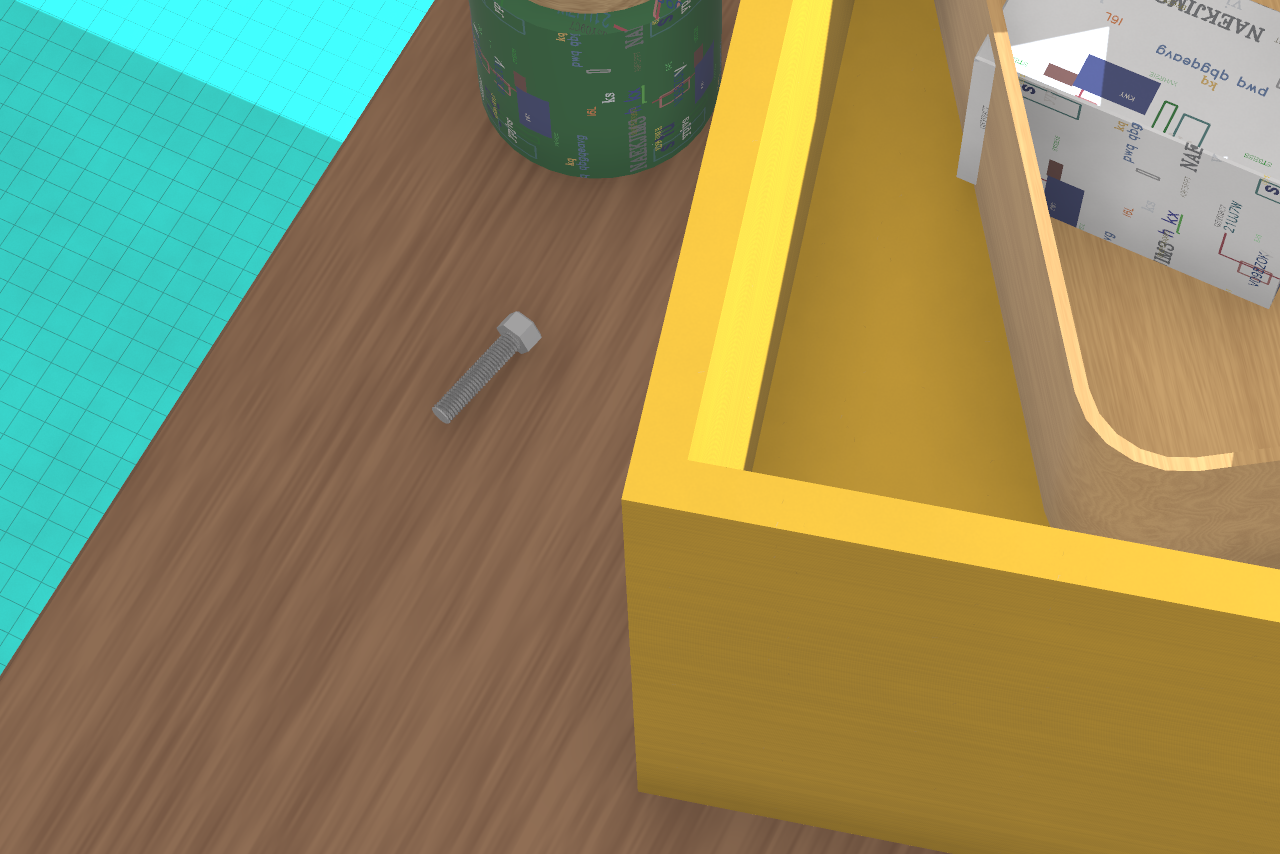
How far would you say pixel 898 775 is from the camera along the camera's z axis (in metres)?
0.87

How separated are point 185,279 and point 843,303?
0.86 m

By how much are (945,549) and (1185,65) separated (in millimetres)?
287

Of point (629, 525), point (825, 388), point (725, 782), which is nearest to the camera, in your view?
point (629, 525)

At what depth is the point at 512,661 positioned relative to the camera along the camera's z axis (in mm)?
950

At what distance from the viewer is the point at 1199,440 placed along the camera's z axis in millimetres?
974

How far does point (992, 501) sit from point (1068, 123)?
0.13m

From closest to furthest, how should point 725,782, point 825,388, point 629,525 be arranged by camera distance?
point 629,525 < point 725,782 < point 825,388

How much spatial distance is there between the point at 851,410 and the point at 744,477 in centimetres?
25.5

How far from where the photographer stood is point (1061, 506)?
943 millimetres

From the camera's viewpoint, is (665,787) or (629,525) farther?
(665,787)

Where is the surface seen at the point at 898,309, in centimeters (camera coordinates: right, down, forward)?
(8.8, -4.0, 100.1)

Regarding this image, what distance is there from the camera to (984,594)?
73.7cm

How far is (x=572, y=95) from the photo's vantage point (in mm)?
976

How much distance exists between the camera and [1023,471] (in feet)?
3.19

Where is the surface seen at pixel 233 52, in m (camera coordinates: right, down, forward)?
(-0.257, -0.237, 1.857)

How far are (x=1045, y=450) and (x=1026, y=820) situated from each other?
13.3 centimetres

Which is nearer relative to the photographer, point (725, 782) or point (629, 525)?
point (629, 525)

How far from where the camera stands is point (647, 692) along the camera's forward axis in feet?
2.79

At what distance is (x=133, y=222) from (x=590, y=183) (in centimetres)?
82.9

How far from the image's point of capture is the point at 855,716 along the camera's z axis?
83.1 centimetres

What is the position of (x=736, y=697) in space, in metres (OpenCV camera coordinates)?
(0.028, 0.077, 0.837)
